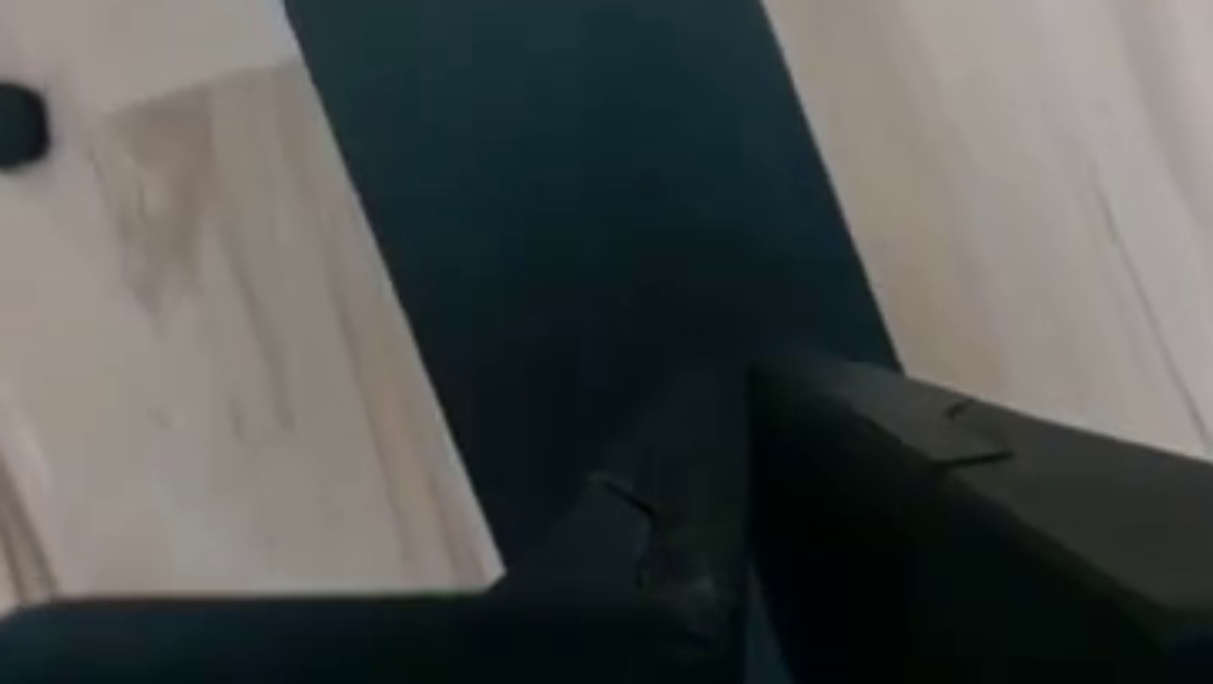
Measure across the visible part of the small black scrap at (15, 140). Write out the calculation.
Real size ≈ 1.4 cm
Edges: (15, 82), (15, 172)
Size in pixels = 172 - 82 = 90 px
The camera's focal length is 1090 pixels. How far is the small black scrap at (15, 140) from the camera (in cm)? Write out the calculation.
Distance from the camera = focal length × real size / size in pixels = 1090 × 1.4 / 90 = 17.0 cm
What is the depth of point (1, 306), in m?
0.17
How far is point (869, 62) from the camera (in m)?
0.17
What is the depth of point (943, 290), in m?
0.17
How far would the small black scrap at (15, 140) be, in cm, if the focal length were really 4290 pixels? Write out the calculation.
Distance from the camera = focal length × real size / size in pixels = 4290 × 1.4 / 90 = 66.7 cm
